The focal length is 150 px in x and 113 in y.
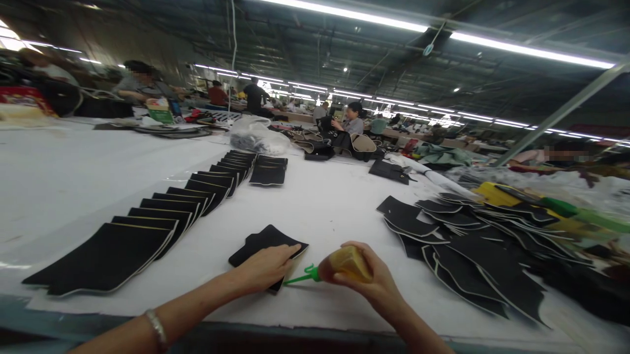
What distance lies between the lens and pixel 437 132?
487.9cm

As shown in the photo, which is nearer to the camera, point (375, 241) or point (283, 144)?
point (375, 241)

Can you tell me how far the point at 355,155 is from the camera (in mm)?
1099

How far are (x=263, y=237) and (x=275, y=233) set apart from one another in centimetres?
3.1

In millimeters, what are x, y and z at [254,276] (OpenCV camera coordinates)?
(-83, 185, 219)

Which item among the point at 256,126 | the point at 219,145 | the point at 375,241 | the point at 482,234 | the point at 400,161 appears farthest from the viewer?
the point at 400,161

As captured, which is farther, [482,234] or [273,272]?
[482,234]

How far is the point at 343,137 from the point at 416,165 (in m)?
0.65

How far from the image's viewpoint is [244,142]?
2.850 ft

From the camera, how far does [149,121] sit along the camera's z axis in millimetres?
1061

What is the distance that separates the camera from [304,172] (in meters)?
0.73

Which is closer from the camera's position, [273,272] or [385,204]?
[273,272]

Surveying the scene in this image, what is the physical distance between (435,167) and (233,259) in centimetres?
142.7

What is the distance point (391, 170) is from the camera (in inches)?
36.15

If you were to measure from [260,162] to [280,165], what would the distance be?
0.09 m

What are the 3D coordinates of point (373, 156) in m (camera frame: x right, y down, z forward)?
(0.477, -0.239, 1.206)

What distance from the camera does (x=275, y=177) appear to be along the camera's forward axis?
1.990 feet

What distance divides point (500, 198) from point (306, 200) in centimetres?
88.3

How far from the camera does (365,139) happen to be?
107.2cm

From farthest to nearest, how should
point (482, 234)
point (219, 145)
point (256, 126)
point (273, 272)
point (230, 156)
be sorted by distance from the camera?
1. point (219, 145)
2. point (256, 126)
3. point (230, 156)
4. point (482, 234)
5. point (273, 272)

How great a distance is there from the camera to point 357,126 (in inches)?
76.09

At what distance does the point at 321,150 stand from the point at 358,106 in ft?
4.29

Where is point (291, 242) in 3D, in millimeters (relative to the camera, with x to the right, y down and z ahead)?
(-48, 193, 352)
